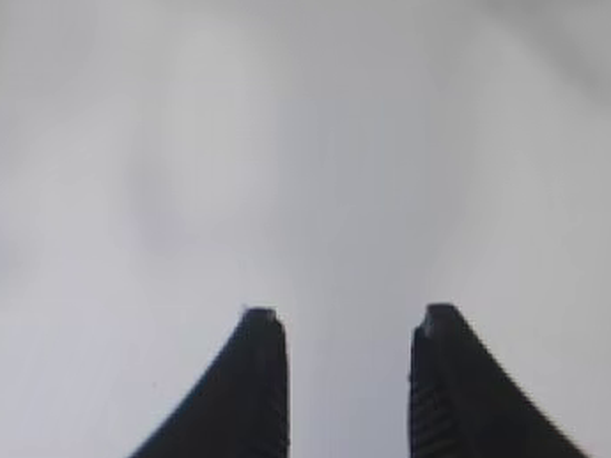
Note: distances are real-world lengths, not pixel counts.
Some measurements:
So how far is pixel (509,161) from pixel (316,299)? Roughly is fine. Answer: 8 cm
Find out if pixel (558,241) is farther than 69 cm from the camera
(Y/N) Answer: N
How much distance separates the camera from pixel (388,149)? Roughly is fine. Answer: 31 cm
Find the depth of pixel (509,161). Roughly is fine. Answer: 30 cm
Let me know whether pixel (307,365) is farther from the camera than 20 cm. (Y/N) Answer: Y
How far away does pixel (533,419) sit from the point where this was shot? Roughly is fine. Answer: 9 cm
